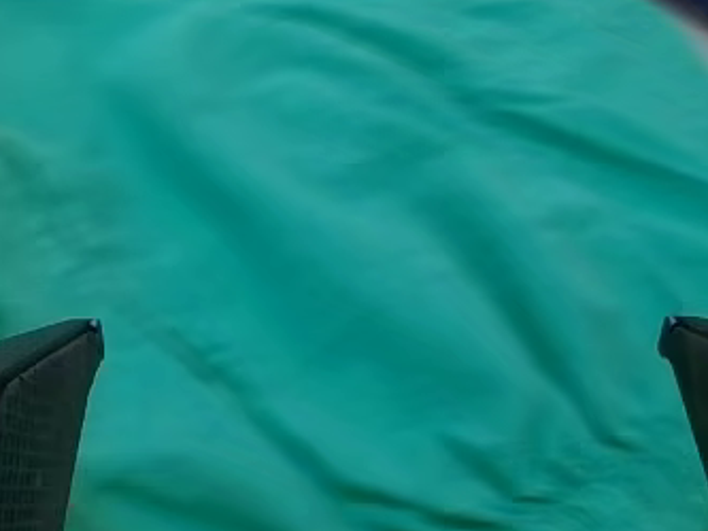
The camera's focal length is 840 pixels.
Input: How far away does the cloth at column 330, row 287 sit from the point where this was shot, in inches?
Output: roughly 9.0 in
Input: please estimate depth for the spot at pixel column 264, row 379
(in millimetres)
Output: roughly 197 mm
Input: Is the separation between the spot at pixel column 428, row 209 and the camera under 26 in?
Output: yes
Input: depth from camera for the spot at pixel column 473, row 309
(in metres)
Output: roughly 0.234 m
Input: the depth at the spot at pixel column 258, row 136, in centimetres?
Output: roughly 26.7 cm
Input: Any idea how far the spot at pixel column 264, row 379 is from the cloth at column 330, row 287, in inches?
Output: roughly 1.6 in
